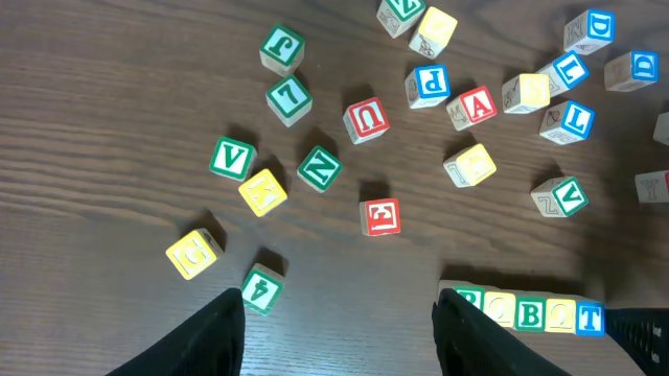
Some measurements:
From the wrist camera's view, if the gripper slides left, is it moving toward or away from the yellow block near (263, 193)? toward
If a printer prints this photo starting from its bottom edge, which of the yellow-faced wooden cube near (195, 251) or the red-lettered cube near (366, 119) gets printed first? the yellow-faced wooden cube
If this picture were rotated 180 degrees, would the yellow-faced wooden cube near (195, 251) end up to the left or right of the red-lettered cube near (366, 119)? right
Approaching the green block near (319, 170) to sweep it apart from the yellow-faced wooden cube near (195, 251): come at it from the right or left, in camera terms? left
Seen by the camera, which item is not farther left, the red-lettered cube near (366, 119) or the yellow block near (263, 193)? the red-lettered cube
